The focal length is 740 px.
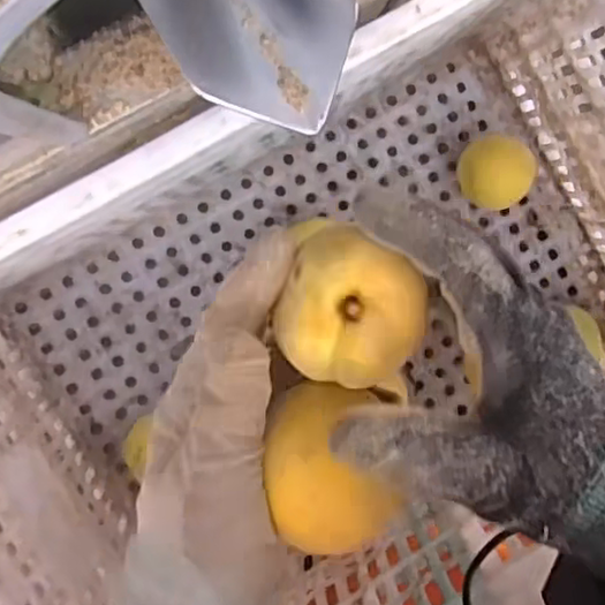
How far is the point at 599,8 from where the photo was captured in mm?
449

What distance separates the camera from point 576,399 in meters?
0.259

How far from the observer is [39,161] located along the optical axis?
0.342 m

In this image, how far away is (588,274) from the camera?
70.6cm

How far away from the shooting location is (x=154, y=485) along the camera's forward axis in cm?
30.8

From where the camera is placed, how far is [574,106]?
1.854 feet

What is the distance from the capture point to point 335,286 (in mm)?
280

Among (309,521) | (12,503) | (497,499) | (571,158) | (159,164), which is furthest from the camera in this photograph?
(571,158)

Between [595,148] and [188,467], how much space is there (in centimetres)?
42.7

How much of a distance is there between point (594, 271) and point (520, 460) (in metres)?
0.494

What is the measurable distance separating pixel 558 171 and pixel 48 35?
49.1 centimetres

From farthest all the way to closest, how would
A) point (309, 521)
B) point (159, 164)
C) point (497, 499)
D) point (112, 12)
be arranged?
point (159, 164) → point (112, 12) → point (309, 521) → point (497, 499)

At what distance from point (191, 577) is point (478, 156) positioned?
0.464 m

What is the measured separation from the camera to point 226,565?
30.6 cm

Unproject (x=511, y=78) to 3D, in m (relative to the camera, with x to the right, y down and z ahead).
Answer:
(0.194, -0.208, 0.658)

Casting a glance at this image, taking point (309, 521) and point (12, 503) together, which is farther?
point (12, 503)

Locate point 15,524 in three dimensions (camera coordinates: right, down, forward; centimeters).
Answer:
(-18.8, 14.4, 55.3)

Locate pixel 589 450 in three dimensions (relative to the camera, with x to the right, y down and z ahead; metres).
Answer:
(0.099, 0.051, 0.257)

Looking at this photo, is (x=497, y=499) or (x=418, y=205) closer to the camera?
(x=497, y=499)

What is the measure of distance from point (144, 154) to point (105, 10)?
0.263 ft

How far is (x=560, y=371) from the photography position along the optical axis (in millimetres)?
259

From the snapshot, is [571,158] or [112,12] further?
[571,158]

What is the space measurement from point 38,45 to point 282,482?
0.216 m
